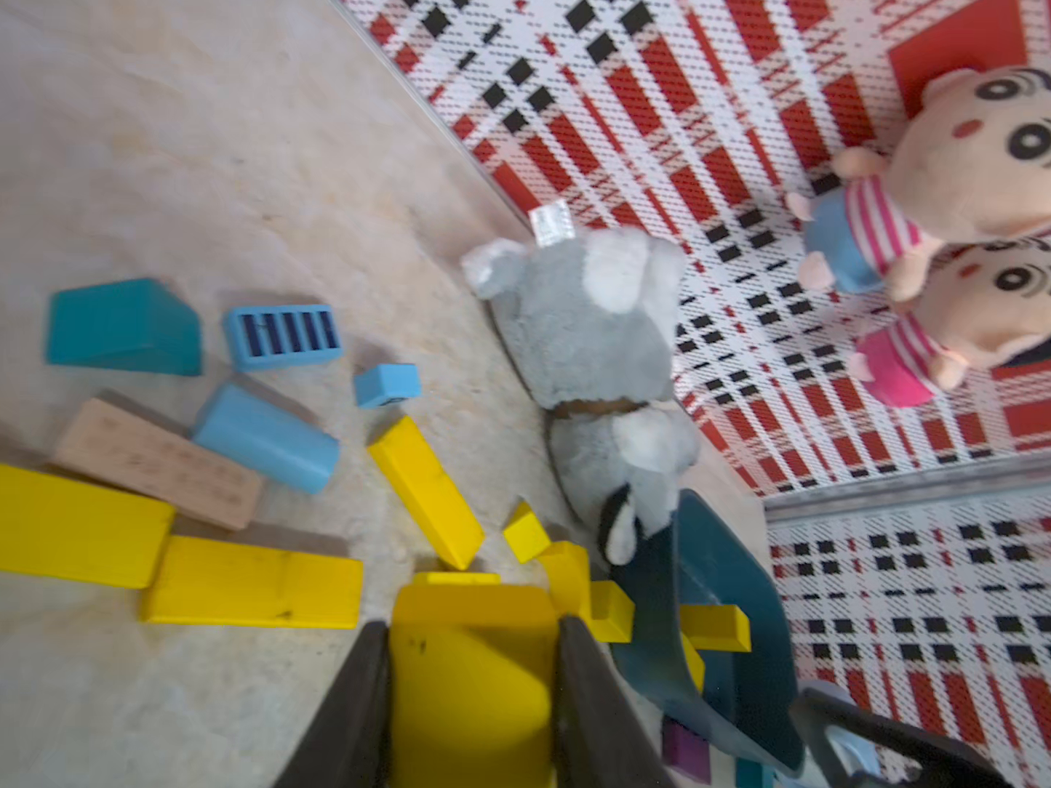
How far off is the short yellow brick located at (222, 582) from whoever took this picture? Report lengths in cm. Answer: 20.1 cm.
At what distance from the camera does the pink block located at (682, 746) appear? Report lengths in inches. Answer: 15.7 in.
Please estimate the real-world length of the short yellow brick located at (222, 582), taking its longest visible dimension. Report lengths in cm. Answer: 8.9 cm.
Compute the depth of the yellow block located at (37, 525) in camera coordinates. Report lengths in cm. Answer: 16.7 cm.
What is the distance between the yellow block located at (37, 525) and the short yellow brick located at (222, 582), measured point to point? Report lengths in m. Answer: 0.066 m.
